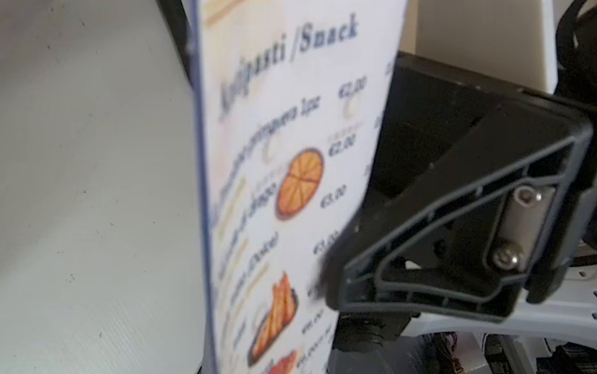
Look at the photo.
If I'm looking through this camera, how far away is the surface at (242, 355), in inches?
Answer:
3.7
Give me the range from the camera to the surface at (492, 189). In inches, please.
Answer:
6.4
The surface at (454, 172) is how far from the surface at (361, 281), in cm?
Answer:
4.2
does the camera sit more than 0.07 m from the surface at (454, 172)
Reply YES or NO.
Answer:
YES
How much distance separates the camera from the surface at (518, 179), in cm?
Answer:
16.3
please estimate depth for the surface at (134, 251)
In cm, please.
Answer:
38.4
